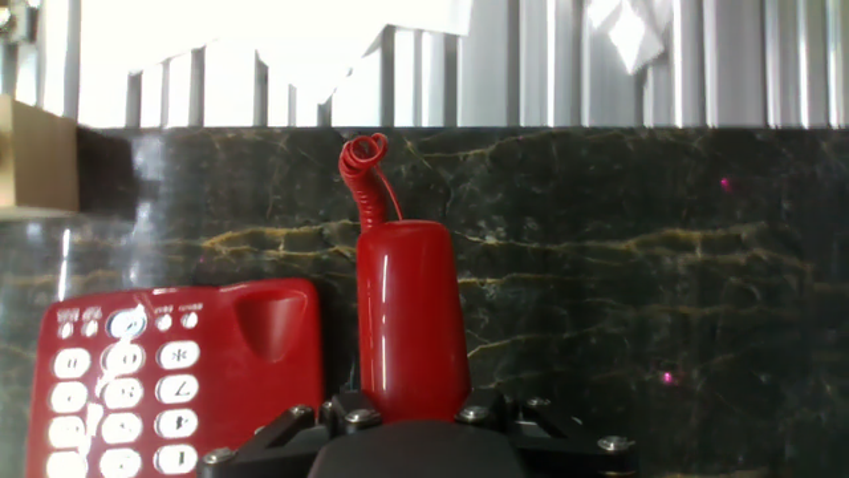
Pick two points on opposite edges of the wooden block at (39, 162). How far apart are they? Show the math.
Real span ≈ 5.8 cm
Edges: (39, 110), (39, 215)
Span in pixels = 215 - 110 = 105 px
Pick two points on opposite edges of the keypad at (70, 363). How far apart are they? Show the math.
Real span ≈ 2.1 cm
Edges: (53, 363), (90, 363)
Span in pixels = 90 - 53 = 37 px
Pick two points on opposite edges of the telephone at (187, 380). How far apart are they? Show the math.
Real span ≈ 15.7 cm
Edges: (33, 391), (321, 371)
Span in pixels = √((321 - 33)² + (391 - 371)²) = 289 px
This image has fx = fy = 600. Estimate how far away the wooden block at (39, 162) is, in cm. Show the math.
Distance = focal length · real span / span in pixels = 600 · 5.8 / 105 = 33.1 cm
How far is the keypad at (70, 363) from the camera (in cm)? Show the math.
Distance = focal length · real span / span in pixels = 600 · 2.1 / 37 = 34.1 cm
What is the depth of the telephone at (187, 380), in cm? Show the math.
Distance = focal length · real span / span in pixels = 600 · 15.7 / 289 = 32.6 cm
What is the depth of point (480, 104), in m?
0.38
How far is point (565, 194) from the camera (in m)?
0.37
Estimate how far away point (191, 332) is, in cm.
33.4
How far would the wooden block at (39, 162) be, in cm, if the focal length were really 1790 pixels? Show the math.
Distance = focal length · real span / span in pixels = 1790 · 5.8 / 105 = 98.9 cm
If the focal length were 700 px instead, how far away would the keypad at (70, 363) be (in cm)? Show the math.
Distance = focal length · real span / span in pixels = 700 · 2.1 / 37 = 39.7 cm
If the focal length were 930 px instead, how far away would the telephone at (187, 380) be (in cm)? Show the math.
Distance = focal length · real span / span in pixels = 930 · 15.7 / 289 = 50.5 cm
